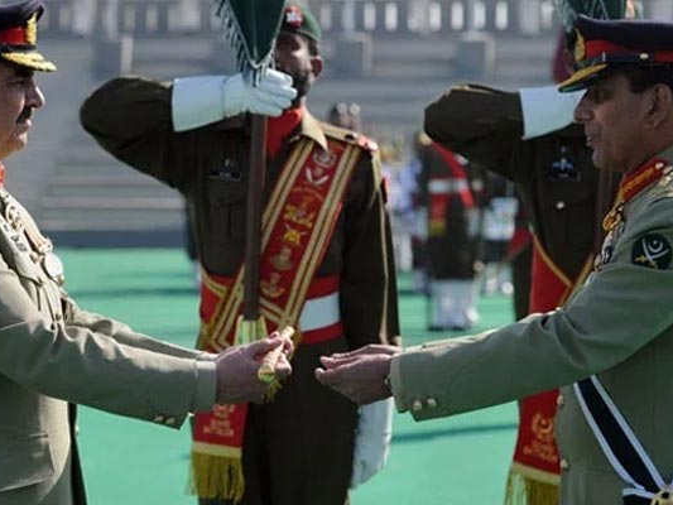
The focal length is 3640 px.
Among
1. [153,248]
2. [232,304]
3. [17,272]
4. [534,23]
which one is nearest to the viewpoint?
[17,272]

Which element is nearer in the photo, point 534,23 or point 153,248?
point 153,248

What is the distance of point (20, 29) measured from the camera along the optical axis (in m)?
7.46

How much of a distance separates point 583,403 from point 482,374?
0.86 ft

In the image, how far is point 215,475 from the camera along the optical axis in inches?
395

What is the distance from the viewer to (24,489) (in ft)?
23.9

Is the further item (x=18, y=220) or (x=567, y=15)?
(x=567, y=15)

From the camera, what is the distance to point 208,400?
7330mm

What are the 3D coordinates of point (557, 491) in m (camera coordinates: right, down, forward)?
(0.63, 0.68, 10.30)

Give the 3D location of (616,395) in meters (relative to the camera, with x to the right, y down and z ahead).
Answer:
(0.56, 0.29, 7.24)

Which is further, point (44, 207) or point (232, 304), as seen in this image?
point (44, 207)

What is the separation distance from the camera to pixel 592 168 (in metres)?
10.4

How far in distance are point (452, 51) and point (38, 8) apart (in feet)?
190

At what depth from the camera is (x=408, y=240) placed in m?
36.8

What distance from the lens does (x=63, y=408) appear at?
7687 mm

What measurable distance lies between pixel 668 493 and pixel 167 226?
161 ft

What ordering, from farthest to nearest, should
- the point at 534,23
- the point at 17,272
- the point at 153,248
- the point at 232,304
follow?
the point at 534,23
the point at 153,248
the point at 232,304
the point at 17,272

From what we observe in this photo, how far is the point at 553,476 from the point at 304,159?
1.14 m

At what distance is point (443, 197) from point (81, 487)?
18880mm

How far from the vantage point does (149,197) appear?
195 feet

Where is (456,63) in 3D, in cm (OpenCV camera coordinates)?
(210, -330, 6361)

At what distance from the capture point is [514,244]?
24776 mm

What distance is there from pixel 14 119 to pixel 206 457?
2.71 metres
